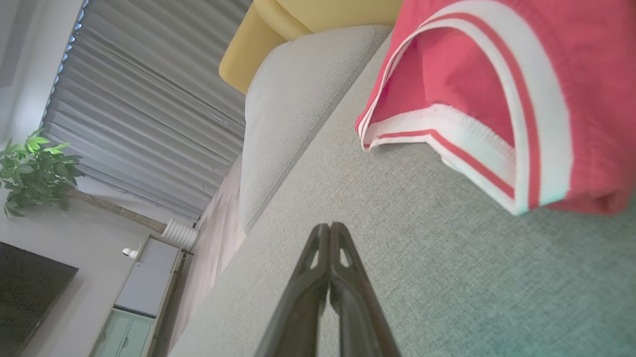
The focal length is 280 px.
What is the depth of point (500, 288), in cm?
12.0
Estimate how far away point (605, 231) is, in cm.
10.0
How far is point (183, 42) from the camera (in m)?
2.95
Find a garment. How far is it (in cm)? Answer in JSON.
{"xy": [517, 80], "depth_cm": 11.1}
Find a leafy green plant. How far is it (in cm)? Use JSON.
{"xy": [35, 170], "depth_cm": 256.0}
